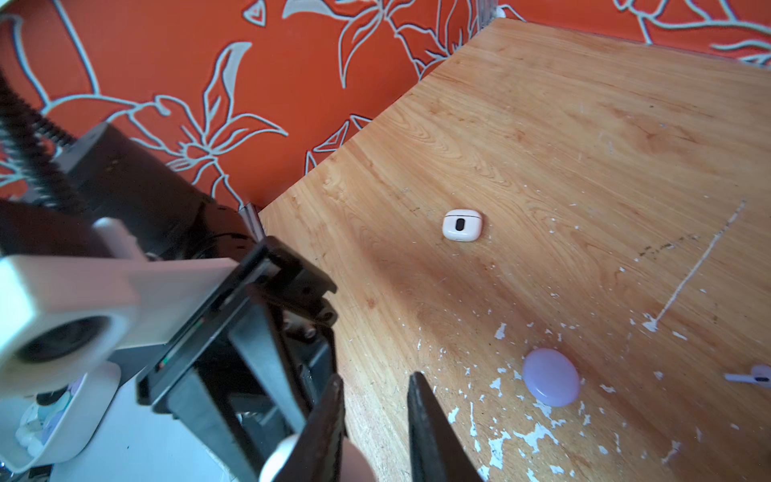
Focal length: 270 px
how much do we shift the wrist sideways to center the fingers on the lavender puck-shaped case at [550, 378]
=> Something like 6.9 in to the right.
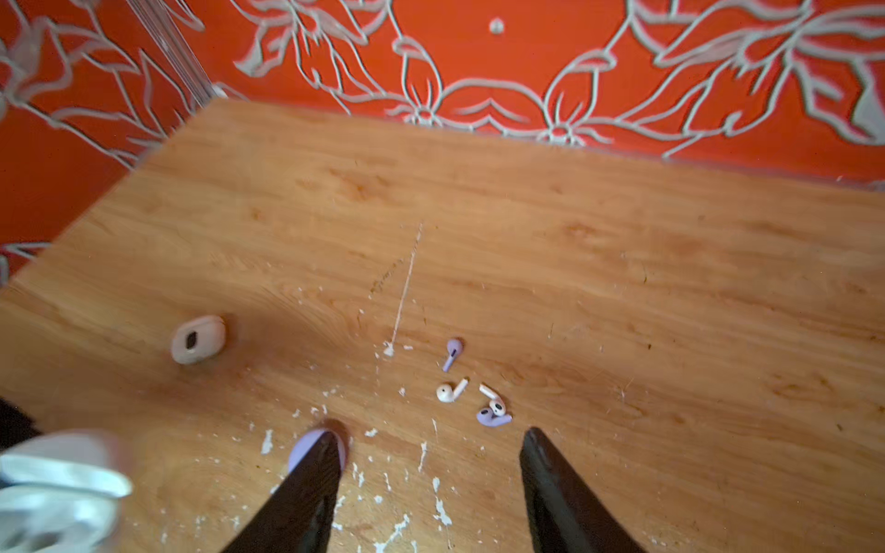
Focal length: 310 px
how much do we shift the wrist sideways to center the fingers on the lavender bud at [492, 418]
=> Something like 2.3 in to the right.
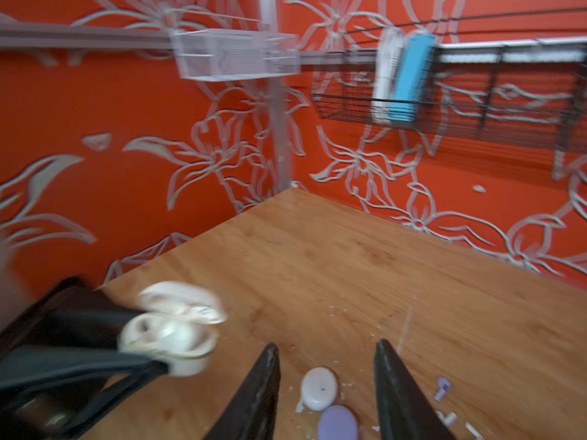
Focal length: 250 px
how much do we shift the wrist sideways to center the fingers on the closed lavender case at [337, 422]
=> Something like 0.5 in to the right.
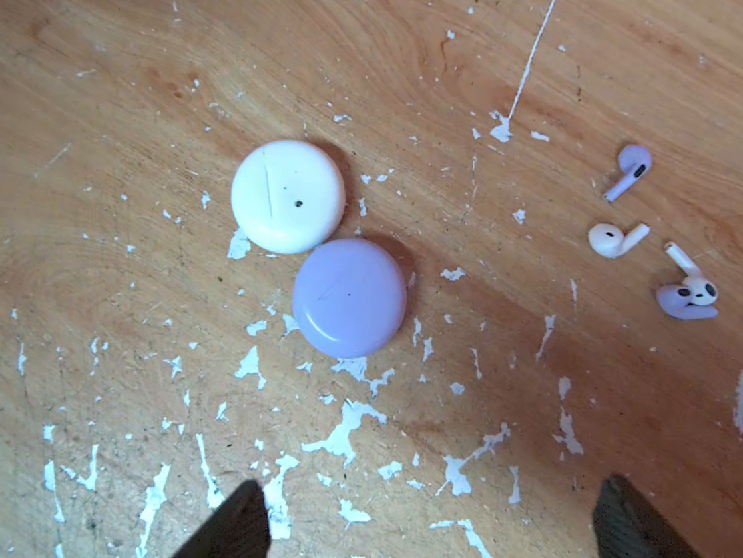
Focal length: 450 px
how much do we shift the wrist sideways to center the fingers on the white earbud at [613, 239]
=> Something like 3.5 in to the right.
